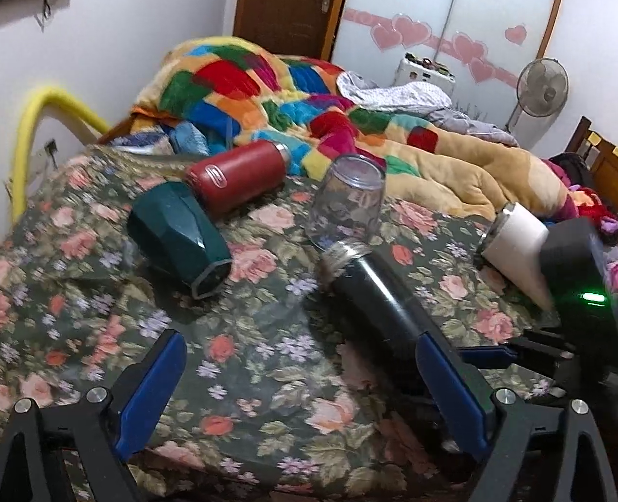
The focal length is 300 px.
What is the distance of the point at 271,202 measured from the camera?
337mm

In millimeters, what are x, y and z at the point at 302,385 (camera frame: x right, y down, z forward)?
(-5, 100, 208)

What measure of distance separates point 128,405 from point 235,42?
38.69 inches

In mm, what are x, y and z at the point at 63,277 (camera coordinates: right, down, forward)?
(-270, 30, 247)

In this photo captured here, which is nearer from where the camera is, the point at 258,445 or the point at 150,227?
the point at 258,445

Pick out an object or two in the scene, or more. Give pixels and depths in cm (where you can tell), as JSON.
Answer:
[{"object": "clear glass cup", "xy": [349, 203]}, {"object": "floral bedspread", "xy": [252, 376], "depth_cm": 20.6}, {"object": "patchwork quilt", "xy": [281, 84], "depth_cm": 79.7}]

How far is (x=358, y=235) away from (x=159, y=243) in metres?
0.18

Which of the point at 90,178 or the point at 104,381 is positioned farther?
the point at 90,178

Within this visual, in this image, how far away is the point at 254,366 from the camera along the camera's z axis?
21.1 centimetres

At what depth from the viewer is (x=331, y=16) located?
1.51 meters

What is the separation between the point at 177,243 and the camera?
8.12 inches

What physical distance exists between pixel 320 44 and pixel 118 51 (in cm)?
171.6

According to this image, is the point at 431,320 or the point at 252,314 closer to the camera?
the point at 431,320

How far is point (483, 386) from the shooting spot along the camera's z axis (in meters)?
0.07

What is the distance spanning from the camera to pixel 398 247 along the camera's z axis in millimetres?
319

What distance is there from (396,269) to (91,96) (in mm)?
1480

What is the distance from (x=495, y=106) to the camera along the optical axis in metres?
1.71

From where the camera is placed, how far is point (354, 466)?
0.17 metres
